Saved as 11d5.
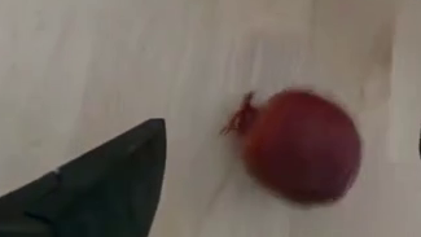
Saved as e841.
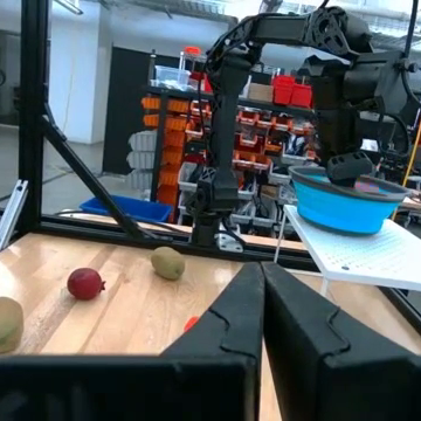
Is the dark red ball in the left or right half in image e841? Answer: Left.
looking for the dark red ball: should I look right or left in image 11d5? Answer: Right.
